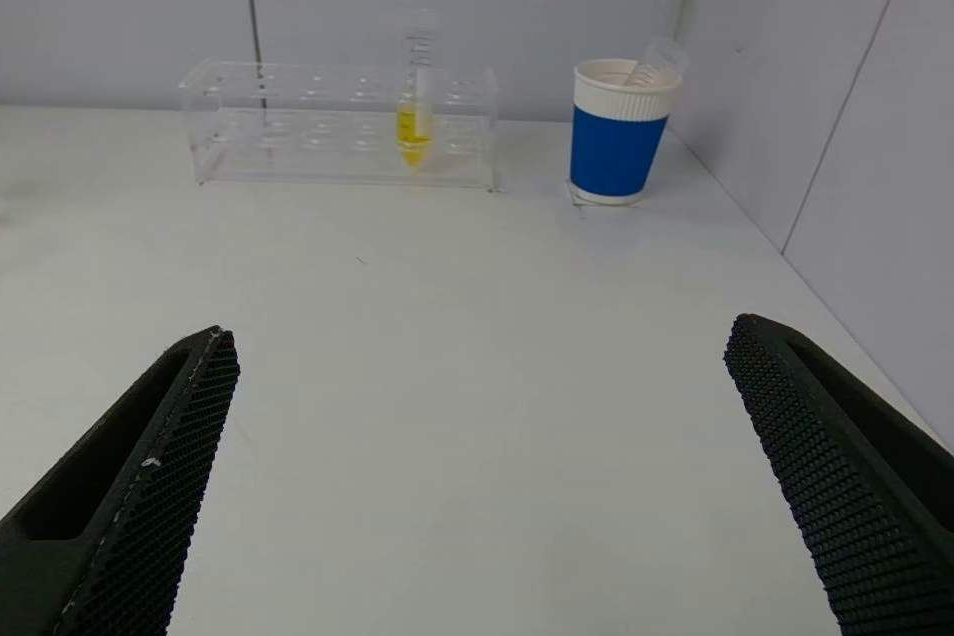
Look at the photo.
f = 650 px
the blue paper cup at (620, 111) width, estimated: 6 centimeters
